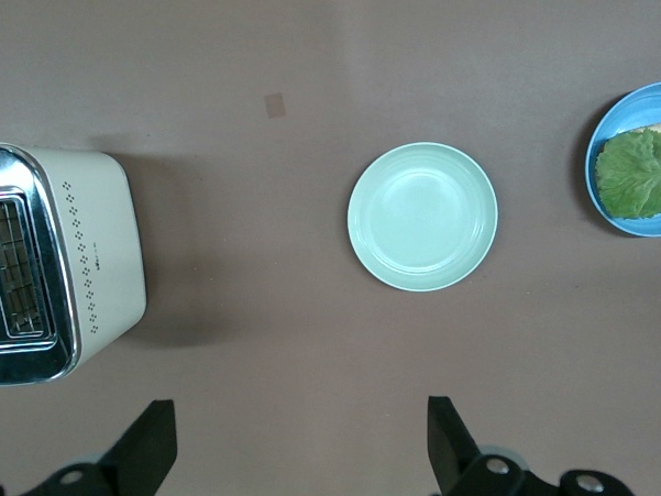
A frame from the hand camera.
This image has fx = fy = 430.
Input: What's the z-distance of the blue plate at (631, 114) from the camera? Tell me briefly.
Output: Relative to the camera, the blue plate at (631, 114) sits at a depth of 55cm.
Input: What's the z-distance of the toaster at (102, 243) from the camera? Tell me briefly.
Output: Relative to the camera, the toaster at (102, 243) sits at a depth of 49cm.
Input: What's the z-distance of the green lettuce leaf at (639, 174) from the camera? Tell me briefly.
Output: Relative to the camera, the green lettuce leaf at (639, 174) sits at a depth of 54cm.
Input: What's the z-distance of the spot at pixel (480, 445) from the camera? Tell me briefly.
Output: Relative to the camera, the spot at pixel (480, 445) sits at a depth of 65cm.
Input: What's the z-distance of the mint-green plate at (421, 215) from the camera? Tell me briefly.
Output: Relative to the camera, the mint-green plate at (421, 215) sits at a depth of 58cm.
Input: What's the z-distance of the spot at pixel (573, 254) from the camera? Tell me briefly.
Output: Relative to the camera, the spot at pixel (573, 254) sits at a depth of 59cm.
